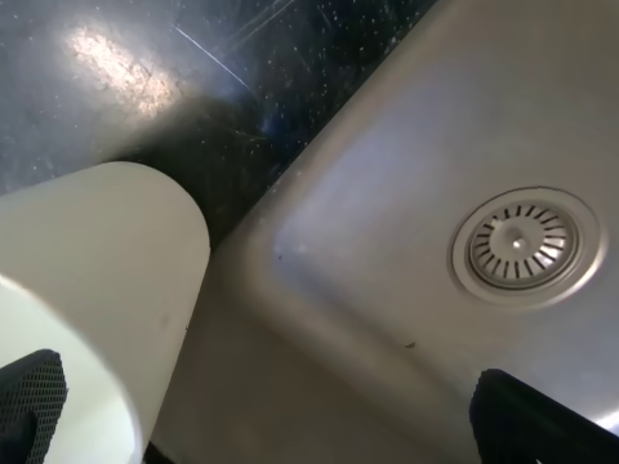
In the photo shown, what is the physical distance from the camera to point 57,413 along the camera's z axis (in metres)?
0.088

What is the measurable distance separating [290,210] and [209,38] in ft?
0.212

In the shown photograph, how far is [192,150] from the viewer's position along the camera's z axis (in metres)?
0.146

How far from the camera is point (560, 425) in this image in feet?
0.248

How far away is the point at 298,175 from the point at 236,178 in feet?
0.073

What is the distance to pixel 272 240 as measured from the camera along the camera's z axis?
0.164 metres

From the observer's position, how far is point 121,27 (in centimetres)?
12.9

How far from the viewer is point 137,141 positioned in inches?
5.70

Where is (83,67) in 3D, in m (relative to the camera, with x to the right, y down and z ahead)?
(-0.076, -0.055, 0.135)

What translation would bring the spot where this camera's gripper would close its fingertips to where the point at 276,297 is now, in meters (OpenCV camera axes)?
(-0.004, -0.005, 0.076)

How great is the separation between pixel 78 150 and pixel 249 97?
67mm

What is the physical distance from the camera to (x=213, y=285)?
170 mm

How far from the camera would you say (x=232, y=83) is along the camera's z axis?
136 mm

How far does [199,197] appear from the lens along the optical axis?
0.154m

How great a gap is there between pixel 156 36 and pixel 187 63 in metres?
0.012

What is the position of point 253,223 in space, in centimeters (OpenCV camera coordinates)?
(-2.2, -0.3, 16.0)

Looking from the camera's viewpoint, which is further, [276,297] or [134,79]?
[276,297]

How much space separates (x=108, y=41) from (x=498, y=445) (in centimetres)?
15.4

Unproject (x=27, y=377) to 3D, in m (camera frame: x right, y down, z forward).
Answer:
(-0.055, 0.028, 0.077)

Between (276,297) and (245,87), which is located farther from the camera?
(276,297)

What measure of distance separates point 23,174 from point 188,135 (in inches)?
2.71

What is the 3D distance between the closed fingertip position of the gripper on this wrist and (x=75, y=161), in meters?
0.109

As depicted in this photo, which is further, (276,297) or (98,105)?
(276,297)
